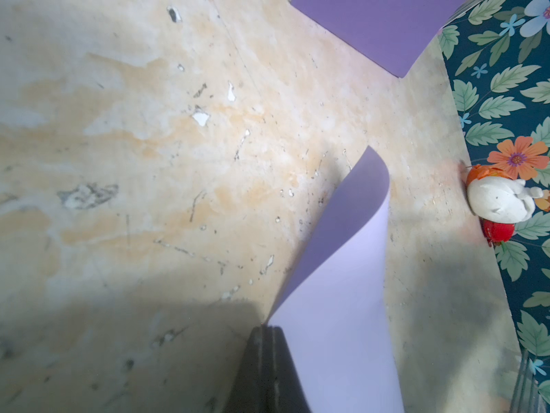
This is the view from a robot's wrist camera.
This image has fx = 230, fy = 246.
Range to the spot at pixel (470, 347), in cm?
The spot at pixel (470, 347) sits about 24.5 cm away.

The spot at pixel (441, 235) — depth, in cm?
25.8 cm, roughly.

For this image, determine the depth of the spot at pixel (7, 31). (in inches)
I'd estimate 2.3 in.

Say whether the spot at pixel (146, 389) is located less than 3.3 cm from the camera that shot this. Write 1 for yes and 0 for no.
0

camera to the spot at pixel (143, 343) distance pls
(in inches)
Approximately 2.5 in.

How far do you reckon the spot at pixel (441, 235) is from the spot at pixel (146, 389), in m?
It comes to 0.293 m.

